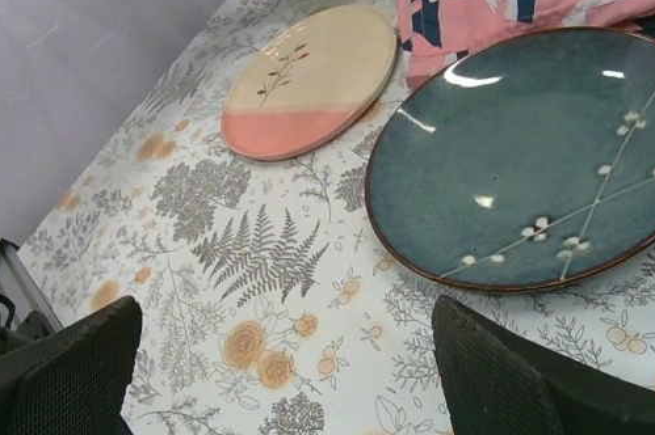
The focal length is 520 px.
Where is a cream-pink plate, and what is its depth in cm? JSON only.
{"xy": [305, 88], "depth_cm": 53.4}
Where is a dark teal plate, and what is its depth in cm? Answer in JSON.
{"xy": [546, 156], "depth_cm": 33.9}
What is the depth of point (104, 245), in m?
0.61
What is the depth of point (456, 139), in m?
0.38
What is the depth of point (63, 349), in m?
0.10
